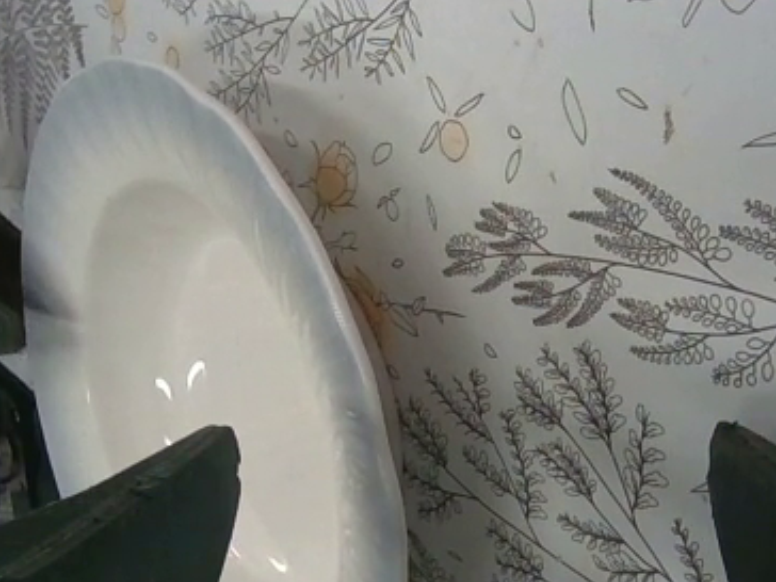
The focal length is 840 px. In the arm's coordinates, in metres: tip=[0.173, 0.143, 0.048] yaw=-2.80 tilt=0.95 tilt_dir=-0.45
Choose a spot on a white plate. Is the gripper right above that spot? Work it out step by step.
White plate: at (188, 305)
Where the gripper would land: (599, 396)
Offset right in the picture ≈ -0.161 m
Offset up in the picture ≈ -0.004 m
Picture right, in the arm's axes = (cos(yaw), sin(yaw)) = (cos(-2.80), sin(-2.80)) = (-0.942, -0.335)
Picture up, in the arm's axes = (-sin(yaw), cos(yaw)) = (0.335, -0.942)
Move = offset right · picture right + offset up · picture up = -0.161 · (-0.942, -0.335) + (-0.004) · (0.335, -0.942) = (0.150, 0.058) m
Goal = tip + move = (0.173, 0.143) + (0.150, 0.058) = (0.323, 0.201) m
Distance to move = √(0.150² + 0.058²) = 0.161 m
Lined up (within 0.02 m)? 0.161 ≥ 0.02, so no
